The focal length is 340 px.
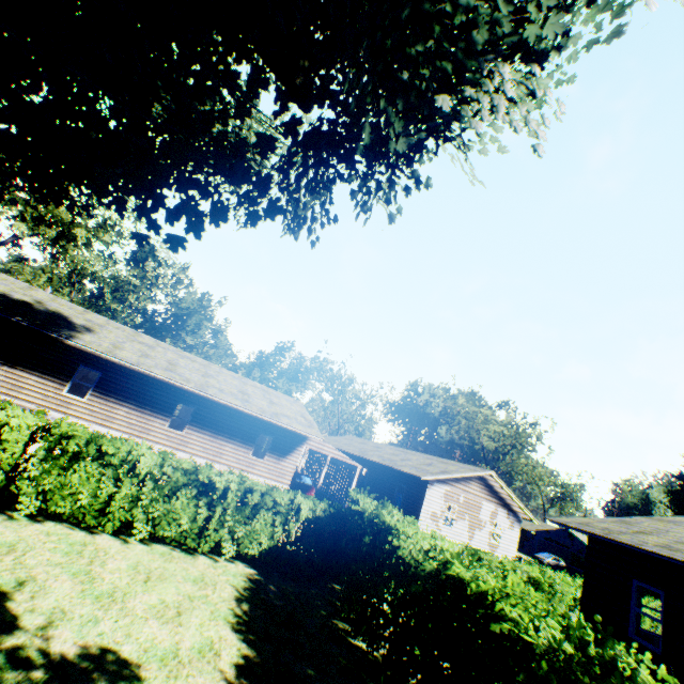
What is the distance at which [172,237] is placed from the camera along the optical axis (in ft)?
35.1

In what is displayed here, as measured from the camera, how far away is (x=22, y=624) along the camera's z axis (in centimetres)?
518

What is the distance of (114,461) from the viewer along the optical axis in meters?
9.02

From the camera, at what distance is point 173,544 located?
985 centimetres

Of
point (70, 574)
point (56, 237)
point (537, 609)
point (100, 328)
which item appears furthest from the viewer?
point (56, 237)

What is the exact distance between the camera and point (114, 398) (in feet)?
58.6

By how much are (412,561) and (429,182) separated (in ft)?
27.7

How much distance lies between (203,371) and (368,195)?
17461mm

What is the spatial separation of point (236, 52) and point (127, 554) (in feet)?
42.6

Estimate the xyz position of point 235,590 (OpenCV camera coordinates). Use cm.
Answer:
(-267, 624, 859)

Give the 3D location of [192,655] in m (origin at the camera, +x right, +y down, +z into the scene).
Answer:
(-2.55, 5.37, 5.85)

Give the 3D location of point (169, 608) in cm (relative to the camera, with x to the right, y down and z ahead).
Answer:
(-347, 536, 688)

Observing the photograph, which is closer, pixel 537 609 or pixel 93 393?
pixel 537 609

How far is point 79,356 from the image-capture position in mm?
17375

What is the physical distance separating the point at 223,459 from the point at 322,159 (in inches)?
677

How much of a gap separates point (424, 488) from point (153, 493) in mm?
18661

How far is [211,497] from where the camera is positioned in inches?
395

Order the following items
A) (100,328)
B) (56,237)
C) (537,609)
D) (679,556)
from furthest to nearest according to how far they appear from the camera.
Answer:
(56,237) → (100,328) → (679,556) → (537,609)

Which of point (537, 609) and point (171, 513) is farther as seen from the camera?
point (171, 513)

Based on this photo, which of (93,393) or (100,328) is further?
(100,328)

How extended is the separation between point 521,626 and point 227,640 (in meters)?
5.42

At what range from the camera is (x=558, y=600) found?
16484 mm

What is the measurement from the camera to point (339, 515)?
1163 cm
